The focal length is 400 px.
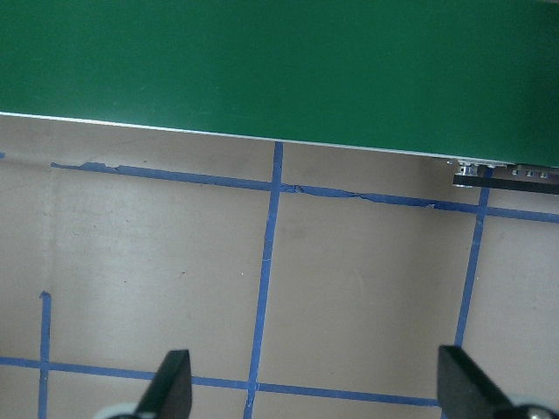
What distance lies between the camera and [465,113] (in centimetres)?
37.4

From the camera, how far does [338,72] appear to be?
1.209 feet

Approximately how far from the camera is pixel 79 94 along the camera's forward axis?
36.6cm

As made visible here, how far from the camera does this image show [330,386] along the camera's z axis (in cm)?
48.0

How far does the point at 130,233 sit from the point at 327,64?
280 millimetres

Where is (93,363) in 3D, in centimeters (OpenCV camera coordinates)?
(-22.4, 18.4, 47.2)

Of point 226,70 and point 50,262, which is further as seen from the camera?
point 50,262

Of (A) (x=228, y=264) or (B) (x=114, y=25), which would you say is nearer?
(B) (x=114, y=25)

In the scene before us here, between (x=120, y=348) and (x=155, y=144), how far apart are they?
241mm

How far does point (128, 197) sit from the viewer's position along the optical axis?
44.9 centimetres

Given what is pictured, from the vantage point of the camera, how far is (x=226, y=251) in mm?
459

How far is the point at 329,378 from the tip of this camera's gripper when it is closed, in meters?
0.353

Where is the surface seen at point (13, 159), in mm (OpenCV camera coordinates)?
(-298, -52, 442)

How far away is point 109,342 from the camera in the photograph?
469 millimetres

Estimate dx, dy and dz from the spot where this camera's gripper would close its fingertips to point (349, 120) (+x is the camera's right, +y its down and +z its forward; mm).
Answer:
(49, -140, 212)

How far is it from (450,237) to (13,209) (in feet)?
1.617

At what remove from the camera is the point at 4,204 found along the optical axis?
44.8cm

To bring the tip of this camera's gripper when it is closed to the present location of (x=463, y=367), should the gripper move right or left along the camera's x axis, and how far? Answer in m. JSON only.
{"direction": "right", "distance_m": 0.045}

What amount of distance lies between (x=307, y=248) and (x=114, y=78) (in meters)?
0.260

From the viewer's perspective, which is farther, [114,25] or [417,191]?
[417,191]

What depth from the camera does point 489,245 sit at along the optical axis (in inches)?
18.23

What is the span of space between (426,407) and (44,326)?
1.512 ft

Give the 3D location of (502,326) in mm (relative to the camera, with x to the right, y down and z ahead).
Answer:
(257, 141, 475)

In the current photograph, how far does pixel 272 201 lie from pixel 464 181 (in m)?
0.201

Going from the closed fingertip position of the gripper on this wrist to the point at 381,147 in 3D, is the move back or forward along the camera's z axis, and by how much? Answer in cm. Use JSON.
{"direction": "forward", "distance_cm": 21.4}
